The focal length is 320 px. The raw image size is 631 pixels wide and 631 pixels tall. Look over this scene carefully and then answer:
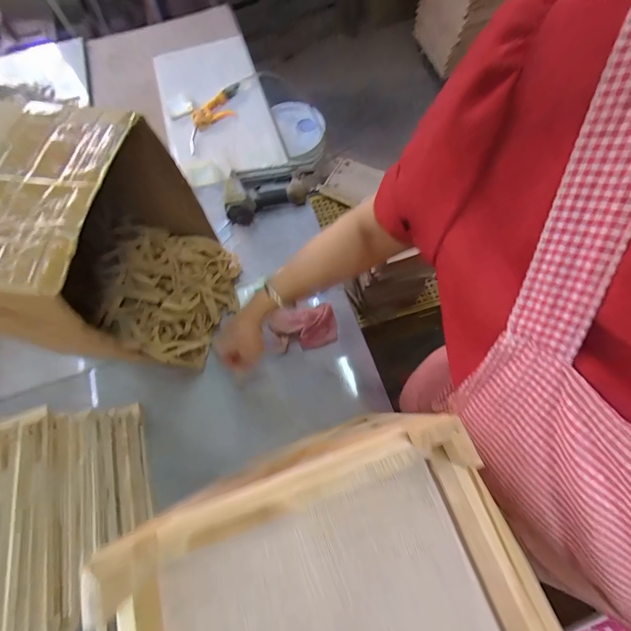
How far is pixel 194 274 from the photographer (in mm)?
631

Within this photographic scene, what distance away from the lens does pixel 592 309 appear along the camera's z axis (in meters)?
0.15

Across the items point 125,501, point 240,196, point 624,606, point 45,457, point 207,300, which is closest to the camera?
point 624,606

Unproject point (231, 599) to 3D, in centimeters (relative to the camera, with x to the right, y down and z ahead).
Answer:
(-5.2, 17.5, 19.6)

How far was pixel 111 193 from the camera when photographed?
503 millimetres

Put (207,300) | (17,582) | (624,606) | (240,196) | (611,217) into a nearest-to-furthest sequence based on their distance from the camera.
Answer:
(611,217) < (624,606) < (17,582) < (207,300) < (240,196)

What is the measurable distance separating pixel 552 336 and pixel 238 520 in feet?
0.66

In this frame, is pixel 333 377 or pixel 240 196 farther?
pixel 240 196

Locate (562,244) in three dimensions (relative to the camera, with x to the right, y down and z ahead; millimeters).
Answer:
(125, -36, 161)

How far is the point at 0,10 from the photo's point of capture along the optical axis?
1.58m

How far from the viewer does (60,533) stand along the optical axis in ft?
1.23

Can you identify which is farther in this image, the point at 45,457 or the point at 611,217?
the point at 45,457

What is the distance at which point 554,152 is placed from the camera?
16.3 centimetres

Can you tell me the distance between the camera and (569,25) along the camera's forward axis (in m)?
0.15

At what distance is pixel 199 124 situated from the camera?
0.89 metres

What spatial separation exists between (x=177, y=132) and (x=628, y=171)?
107.6 centimetres

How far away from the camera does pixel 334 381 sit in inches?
24.21

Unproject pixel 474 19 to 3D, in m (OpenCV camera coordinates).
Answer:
(0.716, -1.333, 1.433)

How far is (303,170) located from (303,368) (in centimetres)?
50.6

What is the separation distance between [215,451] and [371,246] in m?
0.44

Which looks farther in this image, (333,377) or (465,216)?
(333,377)

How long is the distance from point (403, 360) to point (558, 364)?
1.03 m

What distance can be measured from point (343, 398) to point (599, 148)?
51.6cm
